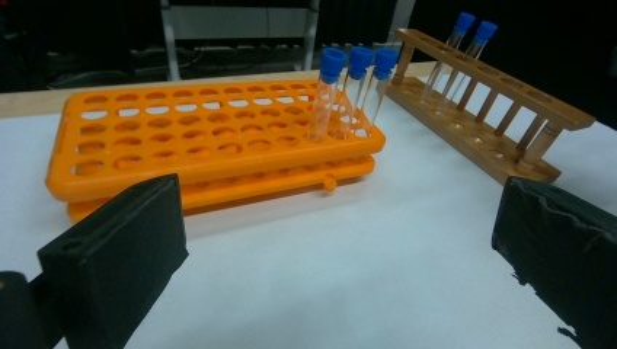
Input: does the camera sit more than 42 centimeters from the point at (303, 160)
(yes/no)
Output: No
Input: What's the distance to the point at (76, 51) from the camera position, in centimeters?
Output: 155
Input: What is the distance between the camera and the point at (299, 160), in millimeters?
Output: 244
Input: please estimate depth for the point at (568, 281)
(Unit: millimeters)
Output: 65
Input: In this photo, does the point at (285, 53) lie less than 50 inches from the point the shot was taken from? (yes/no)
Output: No
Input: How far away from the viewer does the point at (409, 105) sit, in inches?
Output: 16
